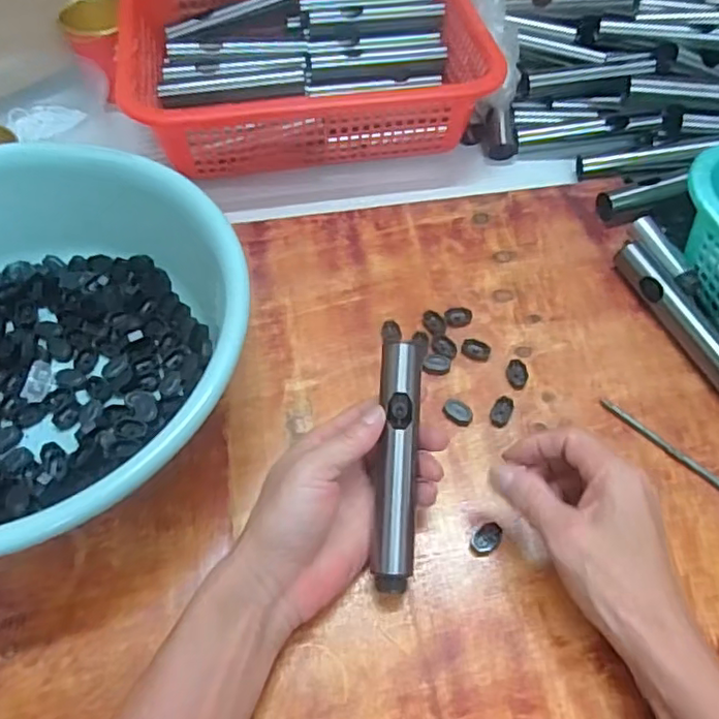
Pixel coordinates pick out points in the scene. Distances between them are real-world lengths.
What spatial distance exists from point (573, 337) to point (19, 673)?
1.435 ft

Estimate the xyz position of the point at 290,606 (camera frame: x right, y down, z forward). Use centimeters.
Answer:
(-3.8, 13.9, 34.3)

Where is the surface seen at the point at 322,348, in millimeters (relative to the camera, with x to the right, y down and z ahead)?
(-28, -8, 479)

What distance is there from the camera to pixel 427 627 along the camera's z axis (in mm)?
371

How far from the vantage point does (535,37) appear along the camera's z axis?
662 mm

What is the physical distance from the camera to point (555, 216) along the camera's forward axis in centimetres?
55.9

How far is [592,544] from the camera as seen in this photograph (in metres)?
0.328

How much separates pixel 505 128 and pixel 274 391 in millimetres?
358

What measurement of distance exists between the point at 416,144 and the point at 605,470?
0.373 metres

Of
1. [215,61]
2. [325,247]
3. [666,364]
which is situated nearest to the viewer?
[666,364]

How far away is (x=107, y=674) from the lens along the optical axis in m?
0.354

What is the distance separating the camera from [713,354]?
45.8 cm

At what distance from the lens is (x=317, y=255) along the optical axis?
52.9cm

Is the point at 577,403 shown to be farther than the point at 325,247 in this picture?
No

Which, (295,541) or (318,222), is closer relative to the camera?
(295,541)

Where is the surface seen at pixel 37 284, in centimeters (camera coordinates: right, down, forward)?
(-25.2, -5.9, 48.2)

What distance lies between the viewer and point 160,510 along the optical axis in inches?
16.05

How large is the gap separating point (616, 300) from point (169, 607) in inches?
16.03

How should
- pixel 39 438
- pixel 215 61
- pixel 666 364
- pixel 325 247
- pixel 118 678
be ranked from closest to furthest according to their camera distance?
pixel 118 678 → pixel 39 438 → pixel 666 364 → pixel 325 247 → pixel 215 61

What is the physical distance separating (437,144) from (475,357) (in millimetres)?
236

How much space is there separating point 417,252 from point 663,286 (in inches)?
7.76

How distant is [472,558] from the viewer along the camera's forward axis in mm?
395

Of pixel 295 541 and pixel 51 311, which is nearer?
pixel 295 541
